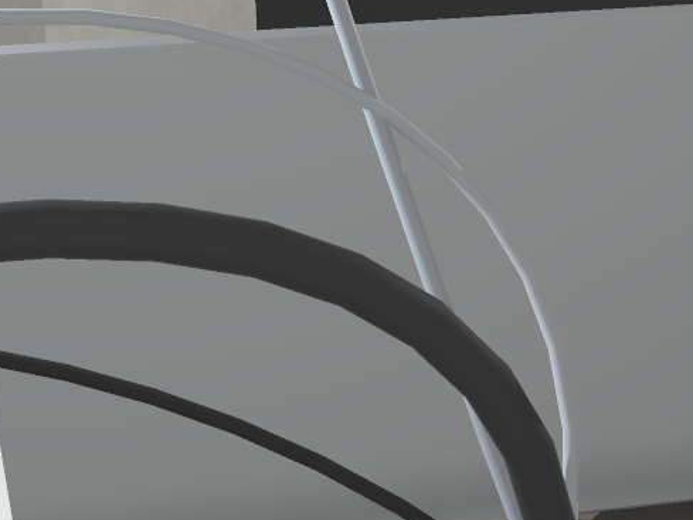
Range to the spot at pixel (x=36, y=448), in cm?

Around 45.8 cm.

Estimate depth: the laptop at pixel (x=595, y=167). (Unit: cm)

Around 43.1 cm.

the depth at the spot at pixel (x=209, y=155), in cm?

Around 39.9 cm.

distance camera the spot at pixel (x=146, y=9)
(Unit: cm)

Around 190.1 cm.

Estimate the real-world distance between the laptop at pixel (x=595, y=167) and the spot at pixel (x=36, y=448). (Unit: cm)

Around 22.3 cm.

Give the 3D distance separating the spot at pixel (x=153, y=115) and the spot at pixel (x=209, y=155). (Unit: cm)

Around 2.3 cm.

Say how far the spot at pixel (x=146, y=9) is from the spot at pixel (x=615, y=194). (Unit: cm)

Around 155.7 cm.

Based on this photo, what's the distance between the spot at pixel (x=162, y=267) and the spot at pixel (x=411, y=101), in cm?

Around 10.0 cm.

